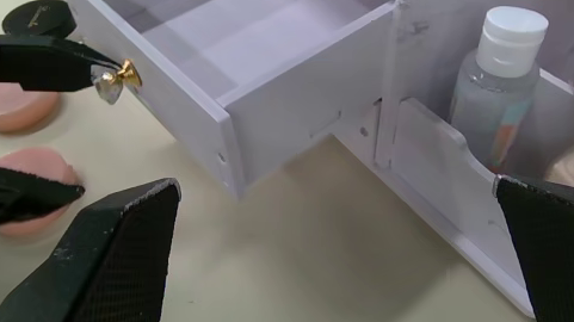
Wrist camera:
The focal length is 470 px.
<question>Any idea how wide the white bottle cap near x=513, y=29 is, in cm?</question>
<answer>I'd put it at 2 centimeters.</answer>
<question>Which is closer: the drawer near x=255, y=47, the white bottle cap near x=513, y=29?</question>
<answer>The white bottle cap is nearer the lens.</answer>
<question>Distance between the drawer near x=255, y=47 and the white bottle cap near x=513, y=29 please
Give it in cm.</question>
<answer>Roughly 12 centimeters in a straight line.</answer>
